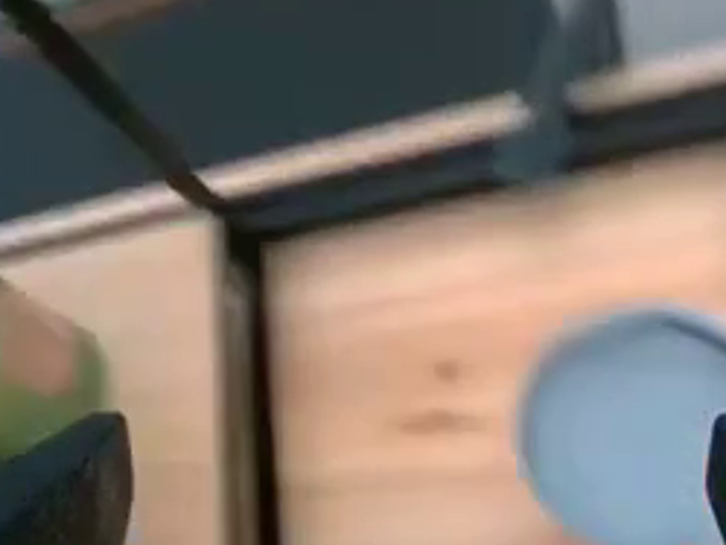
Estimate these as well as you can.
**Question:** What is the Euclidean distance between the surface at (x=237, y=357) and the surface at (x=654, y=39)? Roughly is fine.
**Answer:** 48 inches.

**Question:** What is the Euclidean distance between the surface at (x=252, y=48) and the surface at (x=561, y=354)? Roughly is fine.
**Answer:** 57 inches.

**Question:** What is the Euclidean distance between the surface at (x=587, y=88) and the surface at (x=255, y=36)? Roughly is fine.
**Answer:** 53 inches.

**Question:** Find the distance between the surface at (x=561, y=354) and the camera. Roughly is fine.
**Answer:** 10 inches.

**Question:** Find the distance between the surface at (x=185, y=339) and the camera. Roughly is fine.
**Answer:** 14 inches.

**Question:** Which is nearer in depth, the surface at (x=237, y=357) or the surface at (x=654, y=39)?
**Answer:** The surface at (x=237, y=357).

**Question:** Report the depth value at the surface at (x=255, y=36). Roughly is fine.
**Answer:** 64 inches.

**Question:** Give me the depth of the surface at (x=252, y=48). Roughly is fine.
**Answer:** 64 inches.

